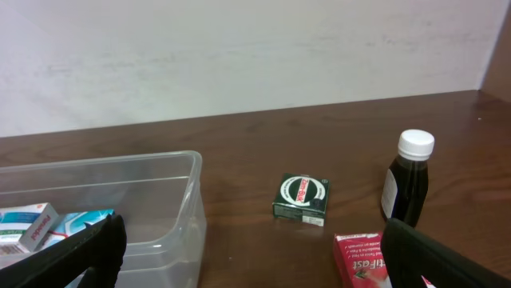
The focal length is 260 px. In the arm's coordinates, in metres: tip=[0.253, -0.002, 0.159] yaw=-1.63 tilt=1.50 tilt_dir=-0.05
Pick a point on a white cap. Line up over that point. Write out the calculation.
White cap: pixel (416, 145)
Going straight down, the gripper lands: below the image
Offset right in the image ≈ 0.149 m
Offset up in the image ≈ 0.150 m
Image right, in the arm's axes = (cos(yaw), sin(yaw)) = (cos(-1.63), sin(-1.63)) = (-0.059, -0.998)
Image up, in the arm's axes = (-sin(yaw), cos(yaw)) = (0.998, -0.059)
Move = offset right * image right + offset up * image up = 0.149 * (-0.059, -0.998) + 0.150 * (0.998, -0.059) = (0.141, -0.158) m
New position = tip + move = (0.253, -0.002) + (0.141, -0.158) = (0.394, -0.160) m
Distance to move = sqrt(0.141^2 + (-0.158)^2) = 0.212 m
Lined up to begin with (within 0.02 m)? 0.212 >= 0.02, so no
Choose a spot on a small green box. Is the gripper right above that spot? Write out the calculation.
Small green box: pixel (302, 194)
Going straight down, the gripper lands: below the image
Offset right in the image ≈ 0.041 m
Offset up in the image ≈ 0.185 m
Image right, in the arm's axes = (cos(yaw), sin(yaw)) = (cos(-1.63), sin(-1.63)) = (-0.059, -0.998)
Image up, in the arm's axes = (-sin(yaw), cos(yaw)) = (0.998, -0.059)
Move = offset right * image right + offset up * image up = 0.041 * (-0.059, -0.998) + 0.185 * (0.998, -0.059) = (0.182, -0.052) m
New position = tip + move = (0.253, -0.002) + (0.182, -0.052) = (0.435, -0.054) m
Distance to move = sqrt(0.182^2 + (-0.052)^2) = 0.189 m
Lined up (within 0.02 m)? 0.189 >= 0.02, so no
